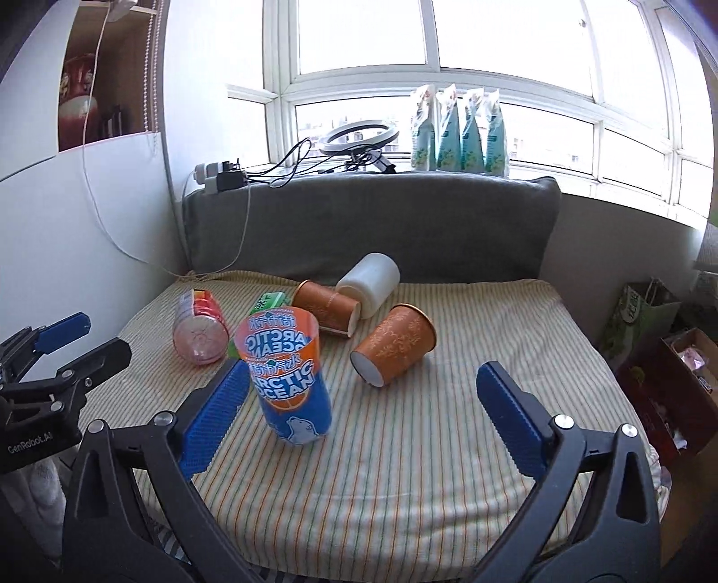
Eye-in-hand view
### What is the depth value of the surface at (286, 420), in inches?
Approximately 8.1 inches

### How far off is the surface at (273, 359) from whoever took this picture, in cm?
Approximately 18.2 centimeters

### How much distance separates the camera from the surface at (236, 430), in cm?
Approximately 24.4 centimeters

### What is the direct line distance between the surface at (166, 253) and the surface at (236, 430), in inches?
Approximately 21.6 inches

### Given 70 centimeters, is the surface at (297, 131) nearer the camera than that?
Nope

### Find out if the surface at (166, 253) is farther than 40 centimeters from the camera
Yep

